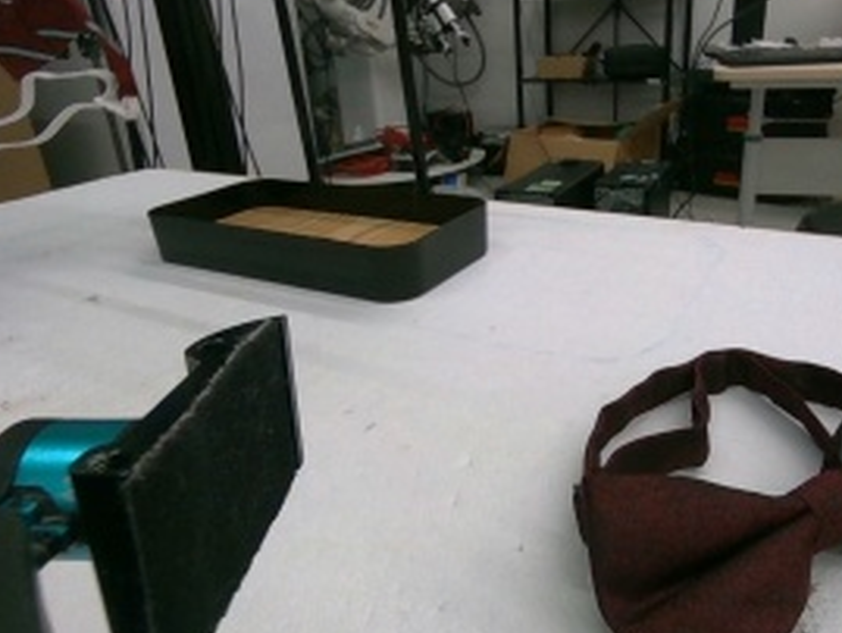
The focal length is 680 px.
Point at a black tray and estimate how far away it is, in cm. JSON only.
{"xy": [383, 271], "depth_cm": 33.8}
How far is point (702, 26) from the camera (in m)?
2.95
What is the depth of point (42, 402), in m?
0.27
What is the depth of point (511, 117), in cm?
345.4
